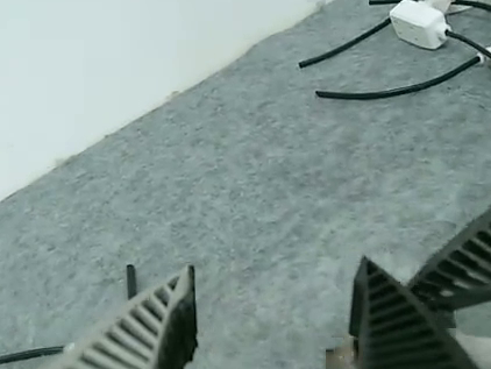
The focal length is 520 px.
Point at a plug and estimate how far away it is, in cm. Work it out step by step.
Position in the image: (420, 25)
Edge pixels: (410, 43), (426, 3)
Apparent size = √((426 − 410)² + (43 − 3)²) = 43 px
Actual size ≈ 3.3 cm
Distance = focal length × actual size / apparent size = 520 × 3.3 / 43 = 39.9 cm
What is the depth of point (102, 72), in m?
0.46
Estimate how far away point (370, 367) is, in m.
0.08
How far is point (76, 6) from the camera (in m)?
0.43
